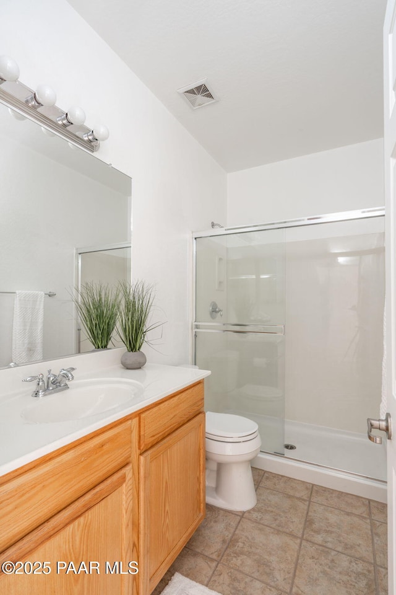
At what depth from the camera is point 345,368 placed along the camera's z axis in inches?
106

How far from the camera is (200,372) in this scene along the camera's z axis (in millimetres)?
1547

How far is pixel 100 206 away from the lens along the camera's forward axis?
162 cm

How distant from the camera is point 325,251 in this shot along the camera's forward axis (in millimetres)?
2795

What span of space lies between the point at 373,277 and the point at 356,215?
912 millimetres

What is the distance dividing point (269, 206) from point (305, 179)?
40cm

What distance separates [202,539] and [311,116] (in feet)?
9.24

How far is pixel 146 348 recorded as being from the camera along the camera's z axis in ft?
6.40

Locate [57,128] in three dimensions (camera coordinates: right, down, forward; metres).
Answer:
(-0.63, -0.75, 1.35)

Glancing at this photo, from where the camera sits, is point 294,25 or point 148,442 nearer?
point 148,442

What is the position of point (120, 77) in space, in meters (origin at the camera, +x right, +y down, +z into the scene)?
(-0.45, -1.28, 1.77)

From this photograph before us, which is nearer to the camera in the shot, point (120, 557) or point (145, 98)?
point (120, 557)

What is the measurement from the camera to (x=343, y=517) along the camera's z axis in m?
1.72

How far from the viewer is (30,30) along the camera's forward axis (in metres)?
1.26

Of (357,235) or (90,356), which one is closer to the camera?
(90,356)

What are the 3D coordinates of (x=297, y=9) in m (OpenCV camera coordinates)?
(0.49, -1.41, 1.49)

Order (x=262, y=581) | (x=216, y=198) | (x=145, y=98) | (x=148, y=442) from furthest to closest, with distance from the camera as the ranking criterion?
(x=216, y=198) → (x=145, y=98) → (x=262, y=581) → (x=148, y=442)

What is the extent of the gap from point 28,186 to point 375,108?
2.35 meters

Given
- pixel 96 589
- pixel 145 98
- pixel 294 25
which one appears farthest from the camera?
pixel 145 98

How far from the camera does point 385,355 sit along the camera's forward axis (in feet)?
2.81

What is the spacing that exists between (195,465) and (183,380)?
0.44m

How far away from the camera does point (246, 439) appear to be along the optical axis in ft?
5.84

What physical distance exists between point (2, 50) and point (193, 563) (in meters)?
2.30
